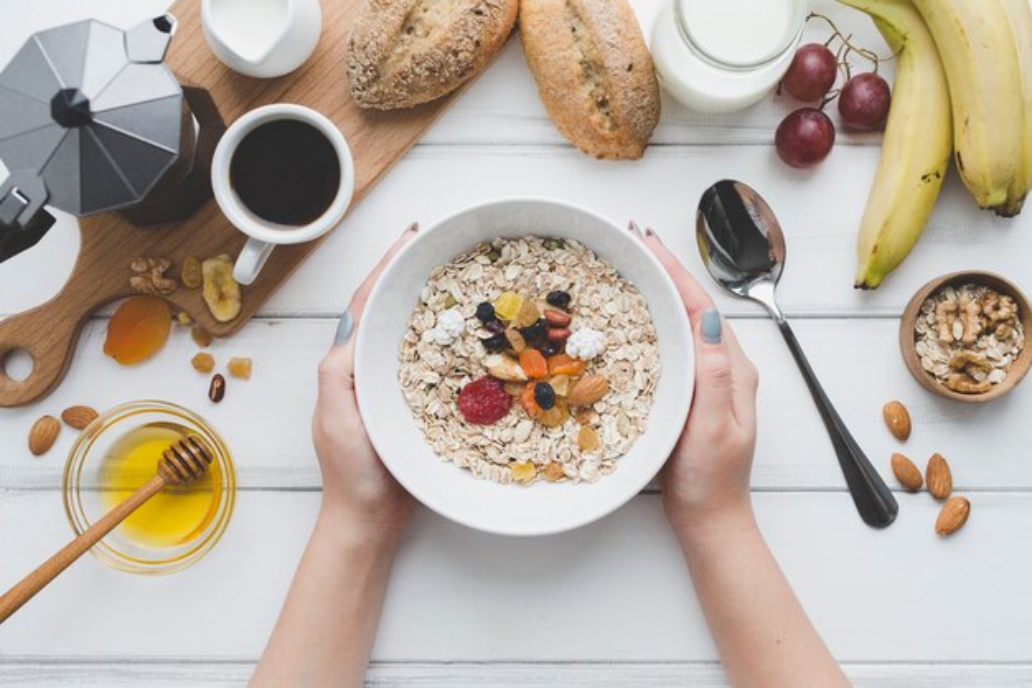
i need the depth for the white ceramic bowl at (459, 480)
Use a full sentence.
From the lens, the white ceramic bowl at (459, 480) is about 67.7 cm away.
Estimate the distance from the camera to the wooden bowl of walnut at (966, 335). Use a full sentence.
Relative to the camera, the wooden bowl of walnut at (966, 335) sits at a depth of 70.4 cm.
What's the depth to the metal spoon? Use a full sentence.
The distance between the camera and the metal spoon comes out to 72.0 cm.
